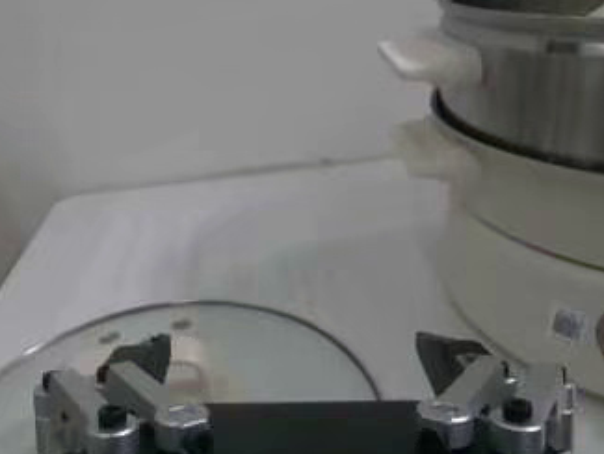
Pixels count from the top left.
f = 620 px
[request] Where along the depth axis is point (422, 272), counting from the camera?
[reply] Its depth is about 509 mm.
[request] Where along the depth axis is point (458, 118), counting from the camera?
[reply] Its depth is about 376 mm.
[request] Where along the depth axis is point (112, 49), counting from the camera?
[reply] Its depth is about 651 mm.
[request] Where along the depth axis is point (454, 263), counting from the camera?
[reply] Its depth is about 429 mm.
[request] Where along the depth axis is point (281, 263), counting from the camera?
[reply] Its depth is about 543 mm.
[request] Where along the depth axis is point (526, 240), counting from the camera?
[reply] Its depth is about 349 mm.
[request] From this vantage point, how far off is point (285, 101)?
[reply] It's roughly 695 mm from the lens.
